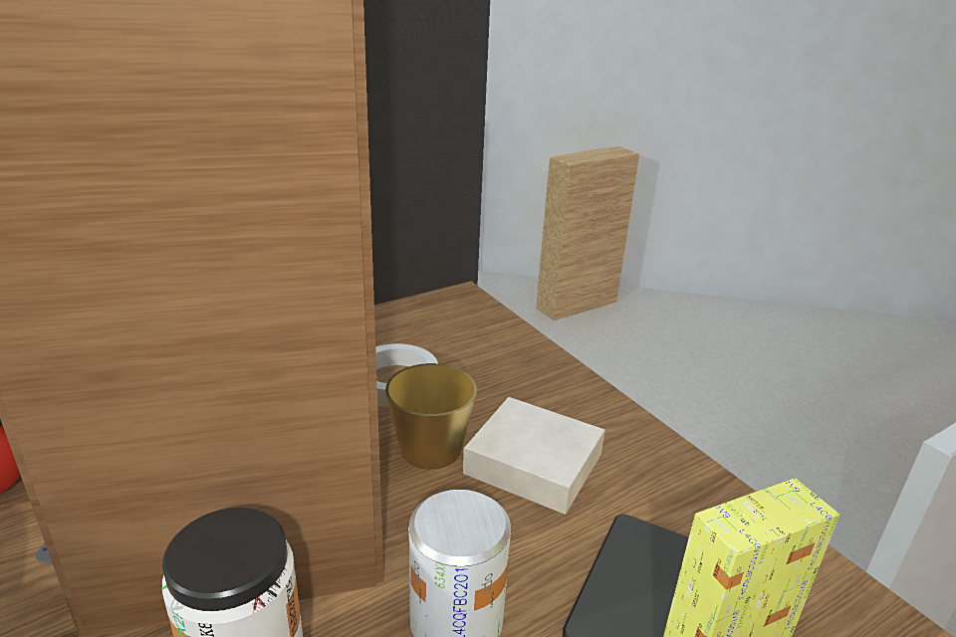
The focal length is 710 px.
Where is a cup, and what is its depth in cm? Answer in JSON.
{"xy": [430, 396], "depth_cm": 76.2}
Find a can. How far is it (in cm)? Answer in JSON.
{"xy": [458, 565], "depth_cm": 48.4}
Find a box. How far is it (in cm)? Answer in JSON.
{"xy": [534, 454], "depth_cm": 69.7}
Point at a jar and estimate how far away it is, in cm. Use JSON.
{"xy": [231, 577], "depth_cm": 41.9}
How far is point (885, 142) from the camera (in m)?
2.744
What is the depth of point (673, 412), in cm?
238.7
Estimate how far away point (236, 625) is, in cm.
41.9
